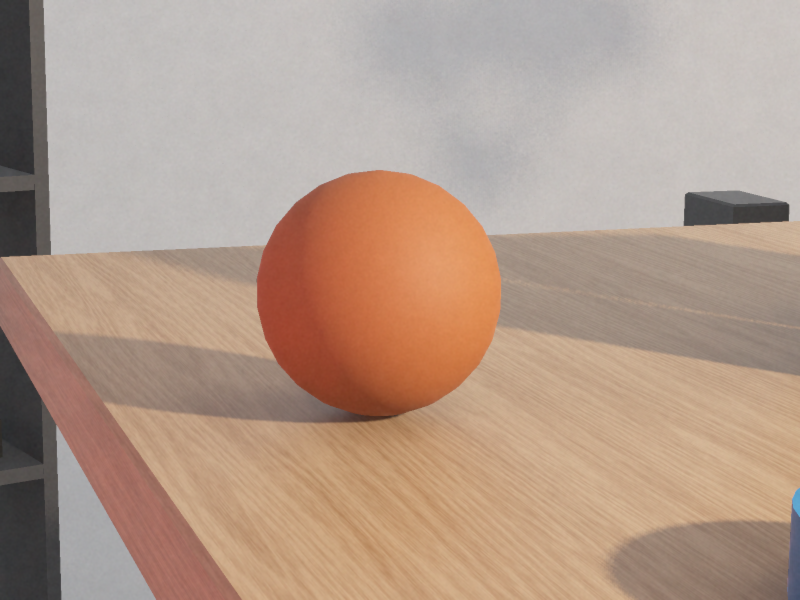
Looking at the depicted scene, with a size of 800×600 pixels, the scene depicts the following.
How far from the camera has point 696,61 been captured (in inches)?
152.63

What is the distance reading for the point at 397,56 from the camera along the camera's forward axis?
4.007 metres

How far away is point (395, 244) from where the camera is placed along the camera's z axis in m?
0.441

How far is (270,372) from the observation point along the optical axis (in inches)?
20.57

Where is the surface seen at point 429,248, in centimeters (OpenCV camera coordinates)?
(0.8, -1.3, 44.3)

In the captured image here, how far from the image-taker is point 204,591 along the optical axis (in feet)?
1.179

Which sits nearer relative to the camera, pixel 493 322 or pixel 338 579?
pixel 338 579

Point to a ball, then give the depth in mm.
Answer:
(378, 293), 438 mm

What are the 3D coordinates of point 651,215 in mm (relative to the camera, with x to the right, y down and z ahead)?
(576, -194, 3961)

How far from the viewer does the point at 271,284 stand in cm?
45.4

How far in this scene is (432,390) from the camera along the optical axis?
1.496ft

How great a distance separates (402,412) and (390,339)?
1.30 inches

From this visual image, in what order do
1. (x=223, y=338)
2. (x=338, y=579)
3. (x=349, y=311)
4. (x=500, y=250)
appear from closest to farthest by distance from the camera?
1. (x=338, y=579)
2. (x=349, y=311)
3. (x=223, y=338)
4. (x=500, y=250)

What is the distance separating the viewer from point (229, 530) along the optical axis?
37.7 cm

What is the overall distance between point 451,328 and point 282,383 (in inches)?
3.21

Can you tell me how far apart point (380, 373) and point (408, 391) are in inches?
0.43

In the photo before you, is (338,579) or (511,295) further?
(511,295)

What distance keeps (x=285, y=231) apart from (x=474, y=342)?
0.058 m
